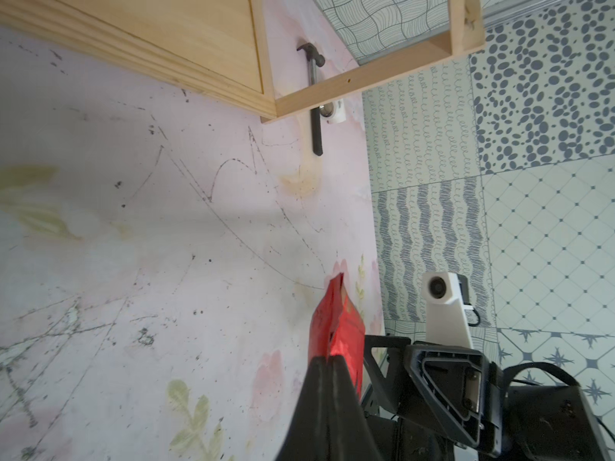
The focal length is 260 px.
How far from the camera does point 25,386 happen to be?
142 mm

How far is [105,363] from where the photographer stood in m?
0.171

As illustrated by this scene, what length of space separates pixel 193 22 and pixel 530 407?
17.15 inches

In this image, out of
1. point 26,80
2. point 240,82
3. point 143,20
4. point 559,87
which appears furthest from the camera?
point 559,87

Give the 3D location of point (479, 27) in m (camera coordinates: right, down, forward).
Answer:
(0.138, -0.152, 0.193)

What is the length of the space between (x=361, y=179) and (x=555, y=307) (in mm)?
515

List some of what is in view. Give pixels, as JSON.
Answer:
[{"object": "shiny red tea bag", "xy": [339, 319]}]

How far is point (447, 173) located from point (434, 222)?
12.5 cm

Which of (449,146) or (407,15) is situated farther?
(449,146)

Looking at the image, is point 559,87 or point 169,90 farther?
point 559,87

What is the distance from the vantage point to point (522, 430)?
228mm

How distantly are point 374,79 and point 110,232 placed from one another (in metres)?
0.242

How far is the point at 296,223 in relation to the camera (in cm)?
36.2

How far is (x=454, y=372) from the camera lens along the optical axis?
212 millimetres

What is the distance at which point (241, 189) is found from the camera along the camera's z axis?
27.8 centimetres

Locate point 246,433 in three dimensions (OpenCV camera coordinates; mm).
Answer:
(-58, 185, 261)

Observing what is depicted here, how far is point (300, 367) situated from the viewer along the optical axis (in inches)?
13.49

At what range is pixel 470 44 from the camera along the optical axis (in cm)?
19.6
